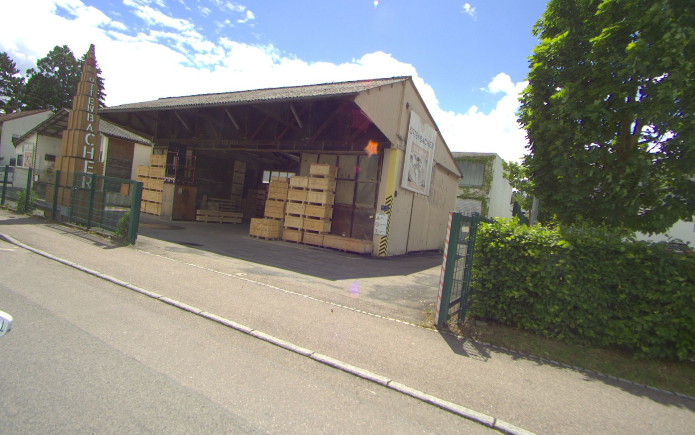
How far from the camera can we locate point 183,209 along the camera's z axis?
67.9 feet

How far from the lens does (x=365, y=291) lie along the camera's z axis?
771cm

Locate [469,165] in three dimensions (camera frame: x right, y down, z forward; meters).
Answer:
(13.81, -5.65, 40.57)

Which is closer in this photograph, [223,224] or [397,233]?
[397,233]

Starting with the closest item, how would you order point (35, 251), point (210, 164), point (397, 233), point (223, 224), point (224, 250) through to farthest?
point (35, 251) < point (224, 250) < point (397, 233) < point (223, 224) < point (210, 164)

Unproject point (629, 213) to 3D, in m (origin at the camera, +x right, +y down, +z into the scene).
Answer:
(5.31, -0.07, 6.73)

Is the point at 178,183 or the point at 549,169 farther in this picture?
the point at 178,183

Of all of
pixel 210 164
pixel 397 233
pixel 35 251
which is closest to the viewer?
pixel 35 251

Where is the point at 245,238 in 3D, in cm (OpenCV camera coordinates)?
(-456, 90, 1605)

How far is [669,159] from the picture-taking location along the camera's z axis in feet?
19.5

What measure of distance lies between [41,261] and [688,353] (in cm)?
1095

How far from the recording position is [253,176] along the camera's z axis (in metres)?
31.9

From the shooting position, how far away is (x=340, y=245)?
1520cm

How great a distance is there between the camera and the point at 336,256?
43.5 feet

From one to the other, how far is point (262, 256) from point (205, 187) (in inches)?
748

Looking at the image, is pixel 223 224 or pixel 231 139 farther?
pixel 223 224

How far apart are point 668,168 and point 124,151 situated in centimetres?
3019

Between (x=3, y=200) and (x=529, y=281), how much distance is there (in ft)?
65.5

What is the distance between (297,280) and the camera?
26.3ft

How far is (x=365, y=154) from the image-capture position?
15.5 meters

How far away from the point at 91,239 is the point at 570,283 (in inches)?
455

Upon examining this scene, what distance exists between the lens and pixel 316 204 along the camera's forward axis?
646 inches

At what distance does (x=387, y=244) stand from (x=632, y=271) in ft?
34.0
